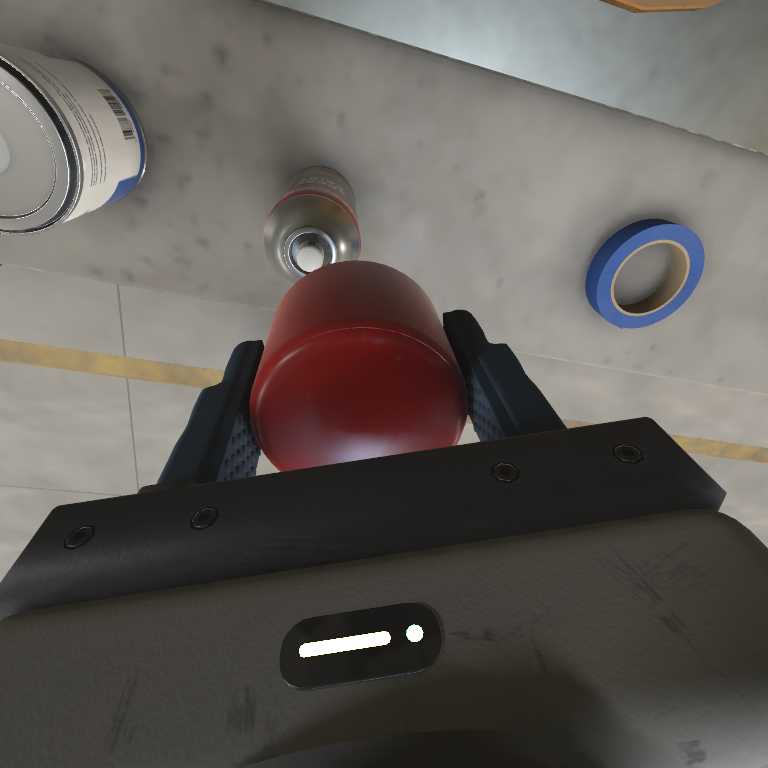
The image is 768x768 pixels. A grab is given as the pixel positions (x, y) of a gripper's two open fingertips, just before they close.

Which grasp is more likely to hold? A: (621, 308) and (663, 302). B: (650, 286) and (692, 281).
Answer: B

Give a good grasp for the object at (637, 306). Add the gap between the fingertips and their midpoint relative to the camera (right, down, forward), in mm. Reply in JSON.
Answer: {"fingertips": [[655, 252], [685, 214]], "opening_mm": 41, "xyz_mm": [296, -156, 444]}

